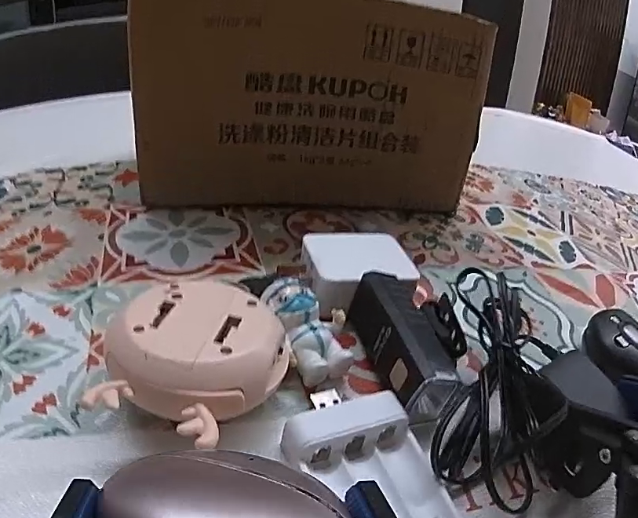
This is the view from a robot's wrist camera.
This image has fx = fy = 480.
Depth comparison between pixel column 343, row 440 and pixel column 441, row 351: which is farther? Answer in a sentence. Out of pixel column 343, row 440 and pixel column 441, row 351, the one further from the camera is pixel column 441, row 351.
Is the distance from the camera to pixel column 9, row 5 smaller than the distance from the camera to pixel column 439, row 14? Nope.
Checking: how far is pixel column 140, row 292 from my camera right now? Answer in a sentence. Pixel column 140, row 292 has a depth from the camera of 0.236m.
